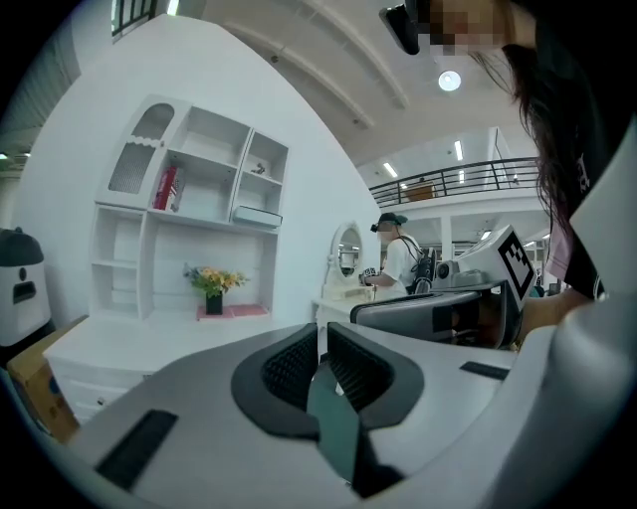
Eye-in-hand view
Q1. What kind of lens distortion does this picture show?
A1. Strong fisheye distortion with dark corners

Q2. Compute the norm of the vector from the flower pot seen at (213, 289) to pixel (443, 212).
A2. 4.42 meters

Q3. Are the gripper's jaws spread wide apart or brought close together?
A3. The gripper looks closed or nearly closed, with its jaws close together.

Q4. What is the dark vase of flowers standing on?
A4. It is standing on something flat and pink on the white desk.

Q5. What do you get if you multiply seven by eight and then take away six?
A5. You get 50, because seven times eight is 56 and 56 minus six is 50.

